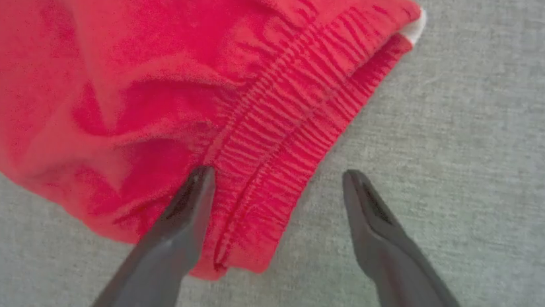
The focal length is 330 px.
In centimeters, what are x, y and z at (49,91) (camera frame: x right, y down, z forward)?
(-9.4, -2.6, 13.5)

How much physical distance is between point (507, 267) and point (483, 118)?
0.048 metres

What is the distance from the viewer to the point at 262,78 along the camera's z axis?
102 mm

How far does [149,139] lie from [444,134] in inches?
3.95

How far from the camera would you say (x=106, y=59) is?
0.116 meters

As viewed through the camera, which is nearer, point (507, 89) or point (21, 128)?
point (507, 89)

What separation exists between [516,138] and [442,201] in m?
0.030

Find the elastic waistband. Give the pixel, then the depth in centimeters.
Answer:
[292,128], 10.6 centimeters

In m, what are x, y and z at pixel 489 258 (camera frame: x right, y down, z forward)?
(0.069, 0.033, 0.104)

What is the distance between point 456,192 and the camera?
106 millimetres

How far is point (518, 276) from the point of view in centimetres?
10.3

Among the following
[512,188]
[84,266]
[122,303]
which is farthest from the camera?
[84,266]

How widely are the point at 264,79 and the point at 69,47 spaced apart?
0.300 ft

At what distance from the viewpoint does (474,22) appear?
0.348 feet

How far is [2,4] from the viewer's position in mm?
139

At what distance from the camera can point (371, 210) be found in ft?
0.285

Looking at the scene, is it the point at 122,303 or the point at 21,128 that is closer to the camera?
the point at 122,303

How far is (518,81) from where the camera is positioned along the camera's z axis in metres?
0.103
